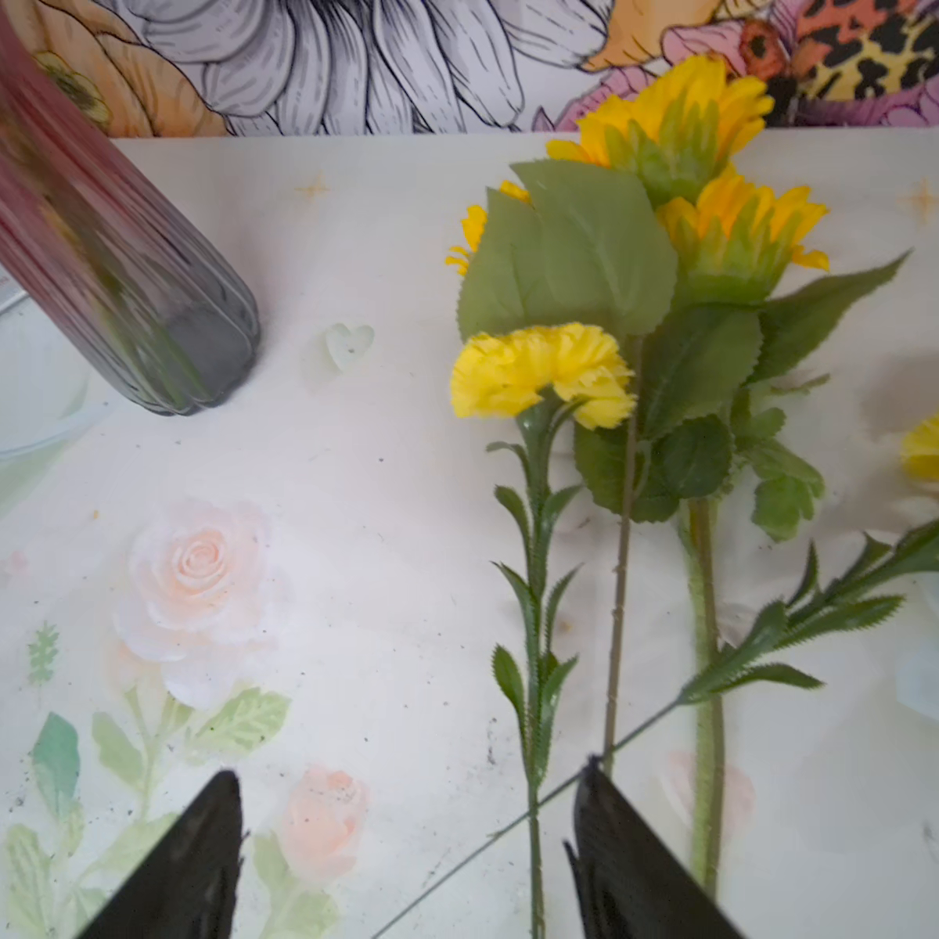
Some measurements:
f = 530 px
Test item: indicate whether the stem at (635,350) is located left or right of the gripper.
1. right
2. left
1.
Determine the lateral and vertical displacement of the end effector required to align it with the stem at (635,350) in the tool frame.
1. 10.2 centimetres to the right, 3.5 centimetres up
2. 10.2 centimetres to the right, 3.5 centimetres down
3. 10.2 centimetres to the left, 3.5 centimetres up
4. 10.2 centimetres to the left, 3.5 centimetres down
1.
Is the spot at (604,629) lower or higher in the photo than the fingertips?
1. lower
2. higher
2.
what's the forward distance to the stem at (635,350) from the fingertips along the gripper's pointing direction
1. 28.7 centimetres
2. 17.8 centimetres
2.
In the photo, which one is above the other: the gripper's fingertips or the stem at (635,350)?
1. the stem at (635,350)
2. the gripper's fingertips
1.
